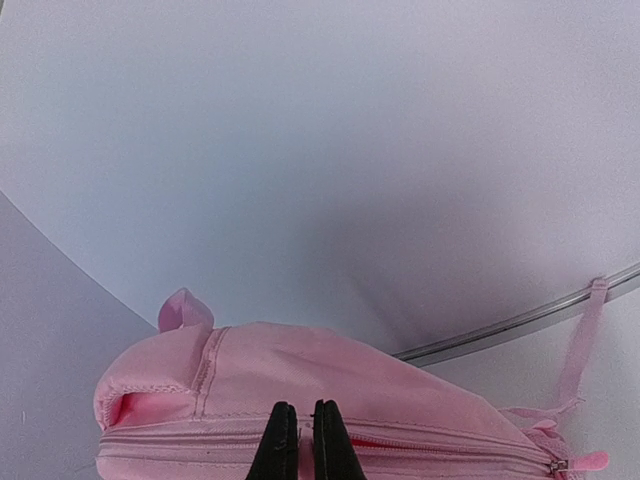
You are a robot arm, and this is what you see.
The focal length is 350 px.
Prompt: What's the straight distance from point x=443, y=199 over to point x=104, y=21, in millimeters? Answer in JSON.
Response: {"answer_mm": 478}

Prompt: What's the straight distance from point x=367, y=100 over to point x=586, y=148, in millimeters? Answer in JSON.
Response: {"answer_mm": 252}

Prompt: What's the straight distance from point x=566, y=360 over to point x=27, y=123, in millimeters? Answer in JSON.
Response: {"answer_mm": 936}

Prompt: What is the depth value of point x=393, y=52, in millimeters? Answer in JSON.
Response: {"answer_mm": 290}

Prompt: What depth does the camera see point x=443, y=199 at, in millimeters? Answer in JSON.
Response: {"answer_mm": 382}

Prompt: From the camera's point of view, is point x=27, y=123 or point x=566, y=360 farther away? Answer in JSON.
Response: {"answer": "point x=27, y=123"}

